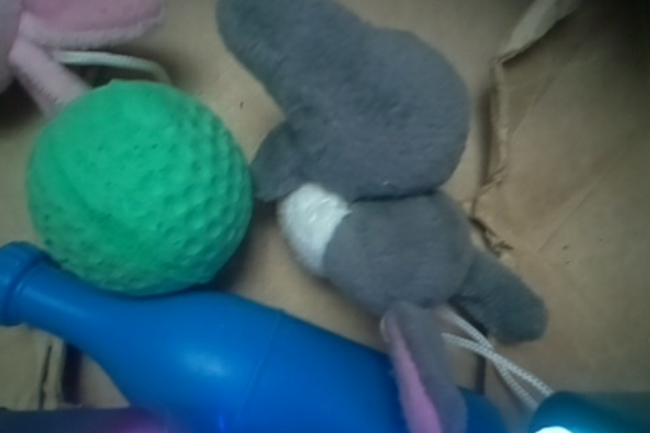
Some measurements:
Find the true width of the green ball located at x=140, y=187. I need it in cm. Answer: 4.1 centimetres.
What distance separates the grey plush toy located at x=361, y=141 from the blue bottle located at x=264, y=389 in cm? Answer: 4.8 centimetres.
